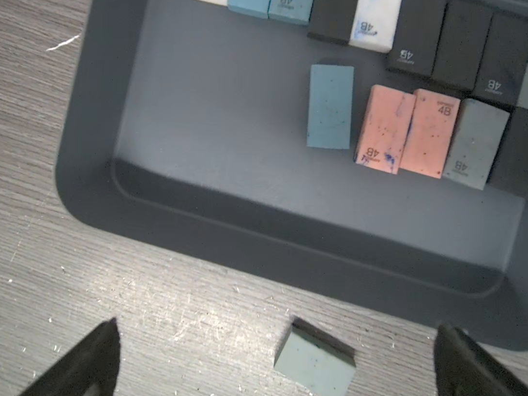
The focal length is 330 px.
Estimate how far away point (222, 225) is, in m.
0.205
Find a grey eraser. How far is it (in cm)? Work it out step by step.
Pixel: (313, 367)
Edge pixels: (281, 348), (349, 384)
Apparent span = √((349 − 281)² + (384 − 348)²) = 77 px
Real span ≈ 4.5 cm
Depth = focal length × real span ÷ apparent span = 330 × 4.5 ÷ 77 = 19.3 cm
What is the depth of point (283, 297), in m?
0.206
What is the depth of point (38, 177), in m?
0.215
